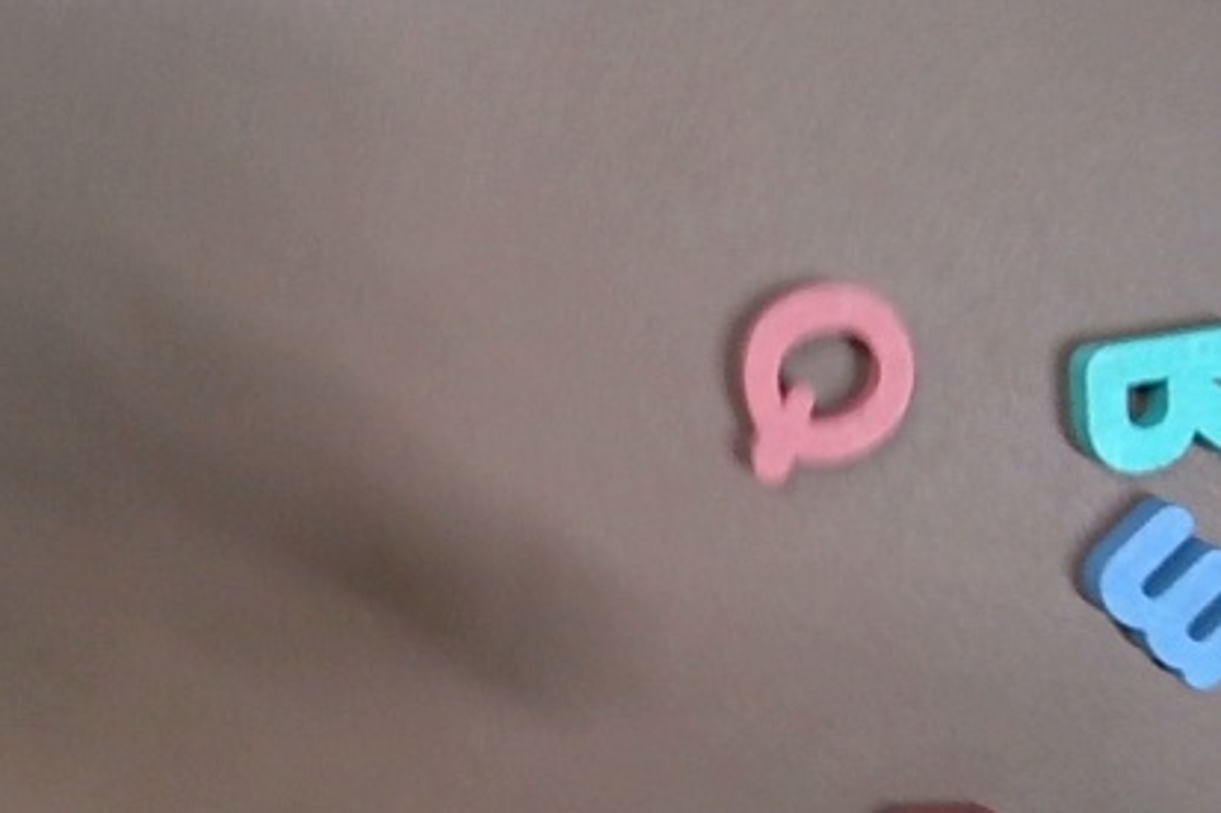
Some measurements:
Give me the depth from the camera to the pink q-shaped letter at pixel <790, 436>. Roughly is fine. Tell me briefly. The depth is 22 centimeters.
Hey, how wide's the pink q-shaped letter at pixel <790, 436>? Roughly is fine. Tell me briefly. Approximately 3 centimeters.
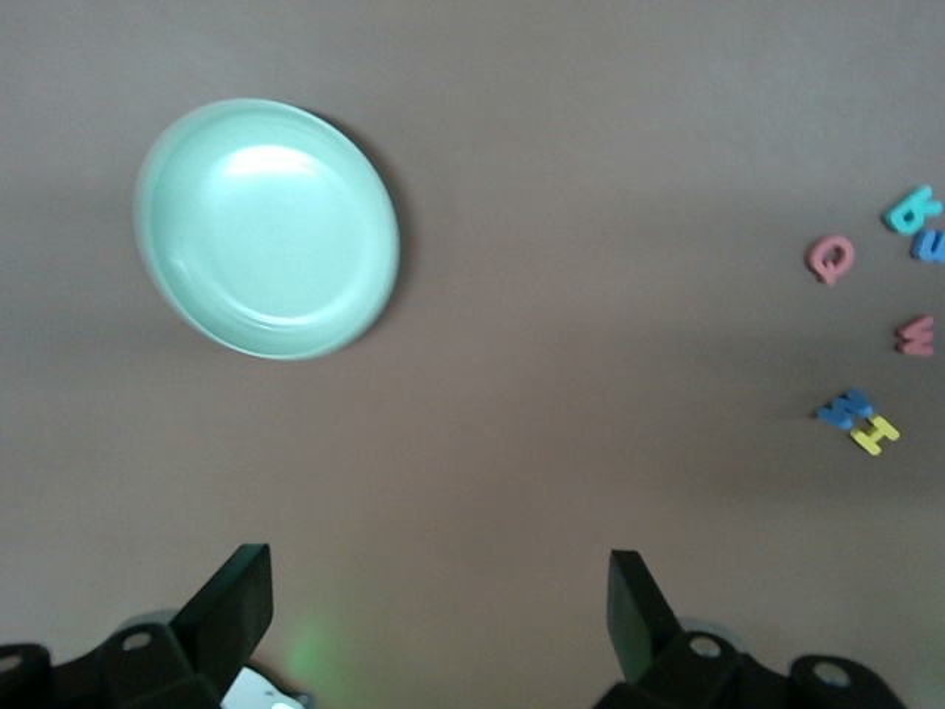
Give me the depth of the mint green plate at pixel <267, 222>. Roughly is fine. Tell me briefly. The depth is 46 centimeters.
